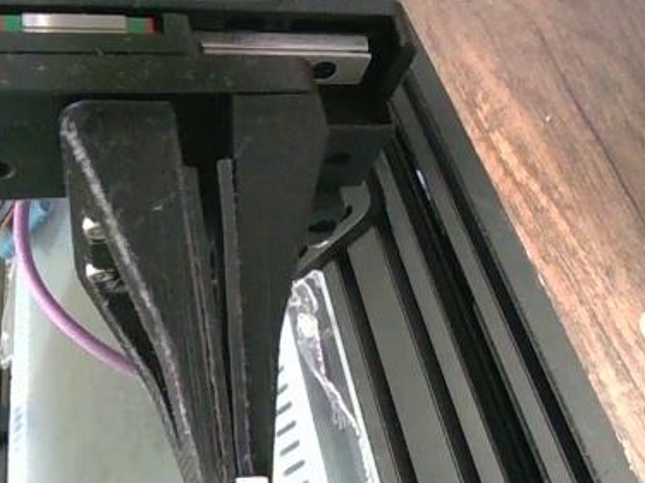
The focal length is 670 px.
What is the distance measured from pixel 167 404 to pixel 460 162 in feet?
0.730

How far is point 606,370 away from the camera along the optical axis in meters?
0.245

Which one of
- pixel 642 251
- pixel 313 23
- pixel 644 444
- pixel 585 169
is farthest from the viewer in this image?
pixel 585 169

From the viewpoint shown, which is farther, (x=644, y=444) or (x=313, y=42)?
(x=644, y=444)

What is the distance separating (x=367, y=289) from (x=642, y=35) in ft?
0.511

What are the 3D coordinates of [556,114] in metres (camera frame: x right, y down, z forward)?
(0.096, -0.052, 0.294)

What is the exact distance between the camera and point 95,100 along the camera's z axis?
4.72 inches

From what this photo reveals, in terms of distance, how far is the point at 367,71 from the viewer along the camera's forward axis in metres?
0.157

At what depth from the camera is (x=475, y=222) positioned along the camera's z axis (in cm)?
30.9

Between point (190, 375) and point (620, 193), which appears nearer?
point (190, 375)

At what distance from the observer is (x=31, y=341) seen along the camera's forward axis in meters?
0.668

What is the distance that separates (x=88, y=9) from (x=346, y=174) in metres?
0.075

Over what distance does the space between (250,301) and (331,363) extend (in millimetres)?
225

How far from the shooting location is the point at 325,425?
33.1 centimetres

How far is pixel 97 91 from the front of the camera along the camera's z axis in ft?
0.389

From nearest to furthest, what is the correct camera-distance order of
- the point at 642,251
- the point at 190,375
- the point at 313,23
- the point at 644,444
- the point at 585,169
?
the point at 190,375
the point at 313,23
the point at 644,444
the point at 642,251
the point at 585,169

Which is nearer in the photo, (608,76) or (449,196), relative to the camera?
(608,76)

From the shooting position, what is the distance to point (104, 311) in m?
0.156

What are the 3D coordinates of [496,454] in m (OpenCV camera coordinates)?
(0.067, 0.083, 0.261)

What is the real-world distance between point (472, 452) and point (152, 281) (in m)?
0.195

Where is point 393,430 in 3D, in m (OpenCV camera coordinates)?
(0.032, 0.086, 0.303)

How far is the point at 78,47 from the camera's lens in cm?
12.1

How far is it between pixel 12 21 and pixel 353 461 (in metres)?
0.248
